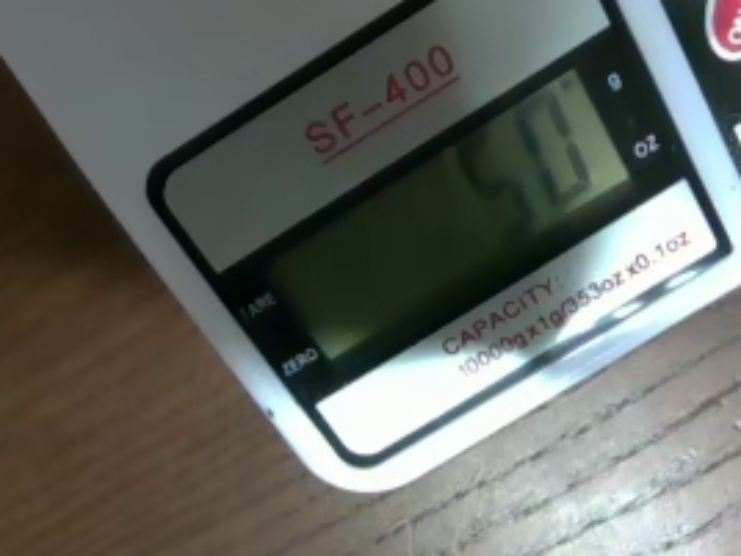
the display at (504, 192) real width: 2.1 cm
